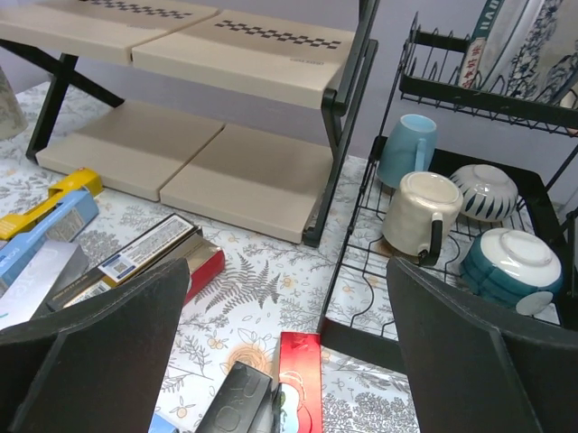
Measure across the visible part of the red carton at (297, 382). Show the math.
Actual size: about 3.9 cm
Edge pixels: (279, 383), (321, 381)
Size in the image = sqrt((321 - 279)^2 + (383 - 381)^2) = 42 px
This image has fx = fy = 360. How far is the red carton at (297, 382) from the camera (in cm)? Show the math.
Distance = focal length * actual size / size in the image = 360 * 3.9 / 42 = 33.4 cm
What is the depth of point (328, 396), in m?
0.366
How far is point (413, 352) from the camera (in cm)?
11.6
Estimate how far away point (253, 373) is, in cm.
33.2
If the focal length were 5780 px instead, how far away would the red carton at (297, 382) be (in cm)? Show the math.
Distance = focal length * actual size / size in the image = 5780 * 3.9 / 42 = 536.7 cm
